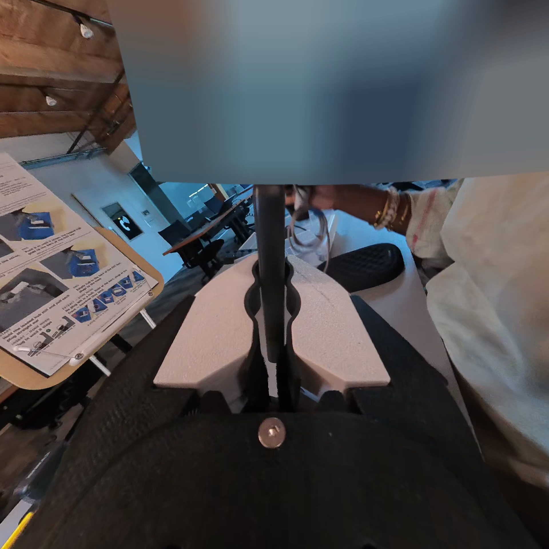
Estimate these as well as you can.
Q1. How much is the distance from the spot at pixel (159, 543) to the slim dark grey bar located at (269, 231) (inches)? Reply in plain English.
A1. As the crow flies, the spot at pixel (159, 543) to the slim dark grey bar located at (269, 231) is 3.2 inches.

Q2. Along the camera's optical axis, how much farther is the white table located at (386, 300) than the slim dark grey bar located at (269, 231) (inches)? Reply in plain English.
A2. The distance from the camera to the white table located at (386, 300) minus the distance to the slim dark grey bar located at (269, 231) comes out to 10.8 inches.

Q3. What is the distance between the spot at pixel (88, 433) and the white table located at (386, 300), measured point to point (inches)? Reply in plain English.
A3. The 3D distance between the spot at pixel (88, 433) and the white table located at (386, 300) comes to 15.1 inches.

